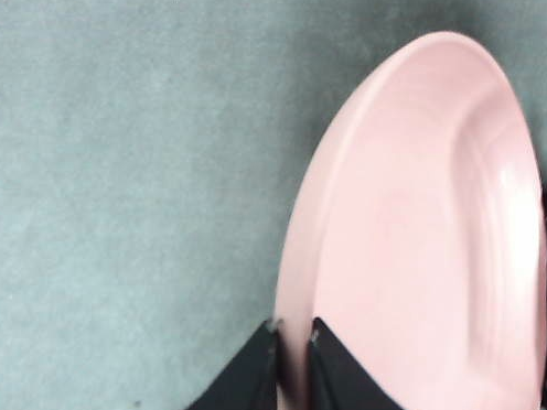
Does the photo show a pink plate? Yes or no?
Yes
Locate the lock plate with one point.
Not in the image
